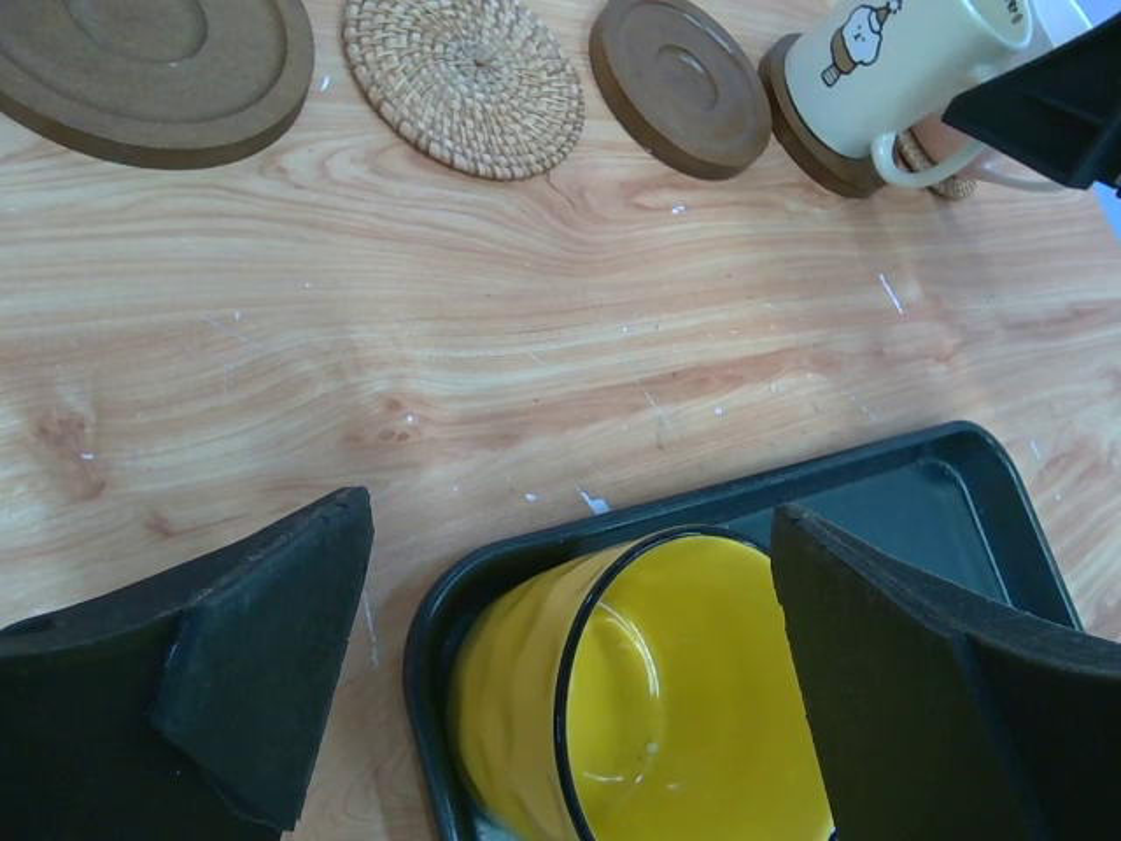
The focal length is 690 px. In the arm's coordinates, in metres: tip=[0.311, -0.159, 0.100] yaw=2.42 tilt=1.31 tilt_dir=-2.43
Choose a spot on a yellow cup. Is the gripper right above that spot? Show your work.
Yellow cup: pixel (627, 699)
Spot straight below the gripper: (464, 565)
Error right in the image: about 0.069 m
Error up in the image: about -0.036 m
Image right, in the arm's axes = (cos(yaw), sin(yaw)) = (cos(2.42), sin(2.42)) = (-0.751, 0.661)
Image up, in the arm's axes = (-sin(yaw), cos(yaw)) = (-0.661, -0.751)
Move = error right * image right + error up * image up = 0.069 * (-0.751, 0.661) + (-0.036) * (-0.661, -0.751) = (-0.028, 0.073) m
Target = tip + move = (0.311, -0.159) + (-0.028, 0.073) = (0.283, -0.086) m
Distance to move = sqrt((-0.028)^2 + 0.073^2) = 0.078 m
Lined up (within 0.02 m)? 0.078 >= 0.02, so no
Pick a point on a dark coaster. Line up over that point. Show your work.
Dark coaster: pixel (678, 83)
Spot straight below the gripper: (464, 565)
Error right in the image: about 0.094 m
Error up in the image: about 0.259 m
Image right, in the arm's axes = (cos(yaw), sin(yaw)) = (cos(2.42), sin(2.42)) = (-0.751, 0.661)
Image up, in the arm's axes = (-sin(yaw), cos(yaw)) = (-0.661, -0.751)
Move = error right * image right + error up * image up = 0.094 * (-0.751, 0.661) + 0.259 * (-0.661, -0.751) = (-0.242, -0.132) m
Target = tip + move = (0.311, -0.159) + (-0.242, -0.132) = (0.069, -0.291) m
Distance to move = sqrt((-0.242)^2 + (-0.132)^2) = 0.276 m
Lined up to begin with (within 0.02 m)? 0.276 >= 0.02, so no
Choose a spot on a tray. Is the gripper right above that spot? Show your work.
Tray: pixel (936, 498)
Spot straight below the gripper: (464, 565)
Error right in the image: about 0.267 m
Error up in the image: about 0.070 m
Image right, in the arm's axes = (cos(yaw), sin(yaw)) = (cos(2.42), sin(2.42)) = (-0.751, 0.661)
Image up, in the arm's axes = (-sin(yaw), cos(yaw)) = (-0.661, -0.751)
Move = error right * image right + error up * image up = 0.267 * (-0.751, 0.661) + 0.070 * (-0.661, -0.751) = (-0.247, 0.124) m
Target = tip + move = (0.311, -0.159) + (-0.247, 0.124) = (0.064, -0.035) m
Distance to move = sqrt((-0.247)^2 + 0.124^2) = 0.276 m
Lined up (within 0.02 m)? 0.276 >= 0.02, so no
